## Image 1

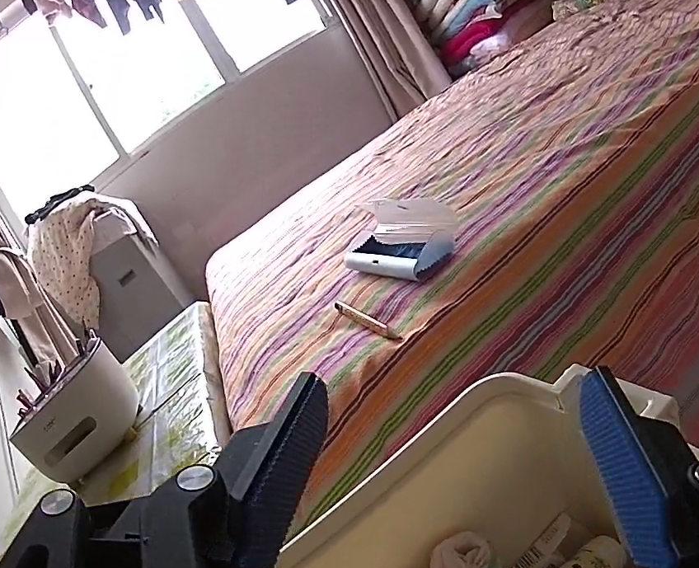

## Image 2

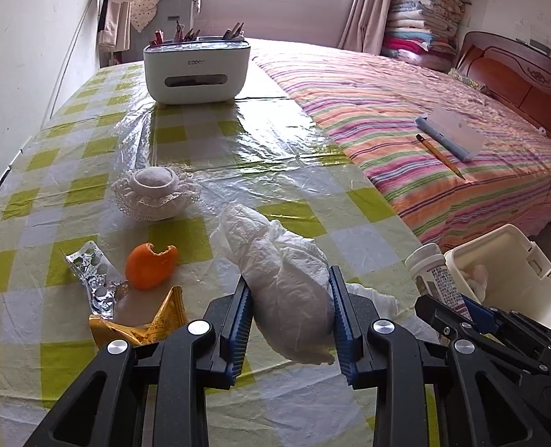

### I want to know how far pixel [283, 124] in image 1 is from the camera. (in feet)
9.2

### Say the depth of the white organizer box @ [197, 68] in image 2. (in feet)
1.3

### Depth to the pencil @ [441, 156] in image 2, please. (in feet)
1.4

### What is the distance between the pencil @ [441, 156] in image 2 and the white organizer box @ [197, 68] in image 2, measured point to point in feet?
1.5

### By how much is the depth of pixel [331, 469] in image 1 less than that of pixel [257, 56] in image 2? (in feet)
1.9

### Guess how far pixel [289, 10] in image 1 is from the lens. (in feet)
9.1

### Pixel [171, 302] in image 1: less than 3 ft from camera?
Nope.

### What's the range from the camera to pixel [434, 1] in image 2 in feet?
5.1

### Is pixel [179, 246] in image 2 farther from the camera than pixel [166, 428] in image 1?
Nope.

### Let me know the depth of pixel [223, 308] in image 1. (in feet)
3.2

